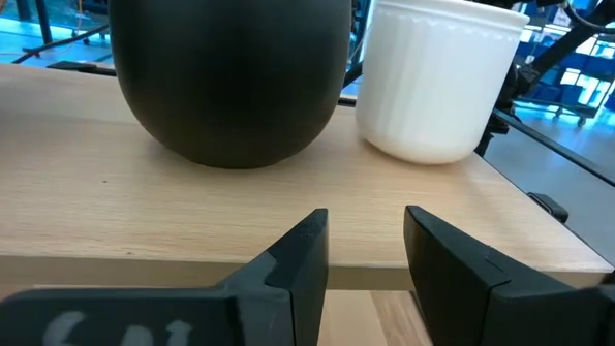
wrist cam says up or down from the gripper axis for the black mug located at <228, 58>?
[1] up
[2] down
1
Left or right of the gripper: the black mug located at <228, 58>?
[1] left
[2] right
1
Need to align with the white mug located at <439, 72>: what's my horizontal and vertical correction?
[1] 39 mm to the right, then 42 mm up
[2] 39 mm to the right, then 42 mm down
[3] 39 mm to the left, then 42 mm down
[4] 39 mm to the left, then 42 mm up
1
Would the hand remain short of the white mug located at <439, 72> following a 50 mm forward move along its axis?
[1] No
[2] Yes
2
Ignoring left-right and up-down, how far ahead of the fingers along the gripper's axis is the black mug located at <228, 58>?
[1] 16 mm
[2] 34 mm
2
